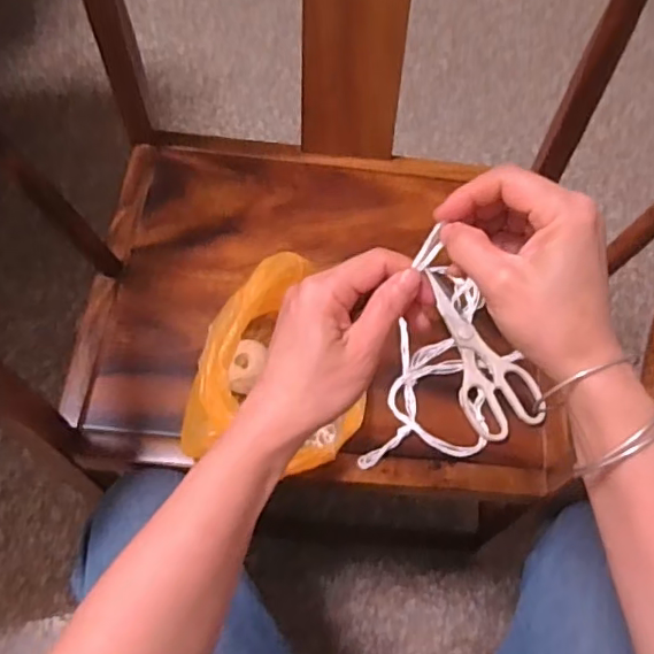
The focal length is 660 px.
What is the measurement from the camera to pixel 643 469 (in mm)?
305

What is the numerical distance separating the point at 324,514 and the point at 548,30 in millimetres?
1303

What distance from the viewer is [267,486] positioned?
352 millimetres

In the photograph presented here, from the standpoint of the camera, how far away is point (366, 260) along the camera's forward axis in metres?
0.365

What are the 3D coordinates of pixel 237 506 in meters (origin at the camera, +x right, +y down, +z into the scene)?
(-0.044, 0.092, 0.342)

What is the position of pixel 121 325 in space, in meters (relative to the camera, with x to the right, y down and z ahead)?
(-0.215, 0.000, 0.727)

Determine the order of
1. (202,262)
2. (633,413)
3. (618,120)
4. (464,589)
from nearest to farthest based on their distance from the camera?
(633,413)
(202,262)
(464,589)
(618,120)

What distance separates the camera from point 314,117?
79.6cm

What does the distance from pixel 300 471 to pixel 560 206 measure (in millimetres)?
378

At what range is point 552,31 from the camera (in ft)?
5.274

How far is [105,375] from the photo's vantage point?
70.7cm

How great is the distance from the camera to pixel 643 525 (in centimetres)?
30.7

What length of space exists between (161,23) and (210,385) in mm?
1299

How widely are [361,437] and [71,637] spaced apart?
1.277 ft

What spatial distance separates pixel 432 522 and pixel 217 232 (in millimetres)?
584

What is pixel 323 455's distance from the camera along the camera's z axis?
0.617 metres

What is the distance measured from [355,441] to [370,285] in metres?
0.327

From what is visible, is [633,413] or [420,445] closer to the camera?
[633,413]

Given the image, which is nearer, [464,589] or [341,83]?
[341,83]

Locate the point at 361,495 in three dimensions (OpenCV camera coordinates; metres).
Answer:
(0.059, 0.272, 1.053)

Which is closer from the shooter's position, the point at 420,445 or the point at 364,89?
the point at 420,445

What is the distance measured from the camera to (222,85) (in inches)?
60.17

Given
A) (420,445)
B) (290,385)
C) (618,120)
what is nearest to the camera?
(290,385)
